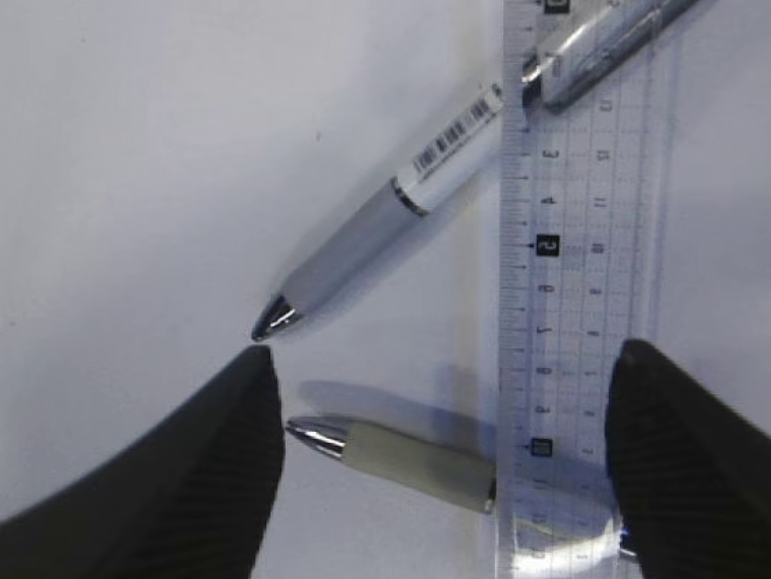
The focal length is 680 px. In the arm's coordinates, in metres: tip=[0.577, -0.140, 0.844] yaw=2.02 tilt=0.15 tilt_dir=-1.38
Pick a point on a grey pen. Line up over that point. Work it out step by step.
Grey pen: pixel (388, 213)
Spot straight below the gripper: (463, 253)
Error right in the picture ≈ -0.017 m
Error up in the picture ≈ 0.014 m
Picture right, in the arm's axes = (cos(yaw), sin(yaw)) = (cos(2.02), sin(2.02)) = (-0.434, 0.901)
Picture up, in the arm's axes = (-sin(yaw), cos(yaw)) = (-0.901, -0.434)
Move = error right · picture right + error up · picture up = -0.017 · (-0.434, 0.901) + 0.014 · (-0.901, -0.434) = (-0.005, -0.021) m
Target = tip + move = (0.577, -0.140) + (-0.005, -0.021) = (0.572, -0.161) m
Distance to move = √((-0.005)² + (-0.021)²) = 0.022 m
Lined up before the move (within 0.02 m)? 0.022 ≥ 0.02, so no
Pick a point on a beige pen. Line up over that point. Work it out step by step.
Beige pen: pixel (416, 460)
Spot straight below the gripper: (463, 253)
Error right in the picture ≈ -0.010 m
Error up in the picture ≈ -0.053 m
Picture right, in the arm's axes = (cos(yaw), sin(yaw)) = (cos(2.02), sin(2.02)) = (-0.434, 0.901)
Picture up, in the arm's axes = (-sin(yaw), cos(yaw)) = (-0.901, -0.434)
Move = error right · picture right + error up · picture up = -0.010 · (-0.434, 0.901) + (-0.053) · (-0.901, -0.434) = (0.052, 0.014) m
Target = tip + move = (0.577, -0.140) + (0.052, 0.014) = (0.629, -0.126) m
Distance to move = √(0.052² + 0.014²) = 0.054 m
Lined up before the move (within 0.02 m)? 0.054 ≥ 0.02, so no
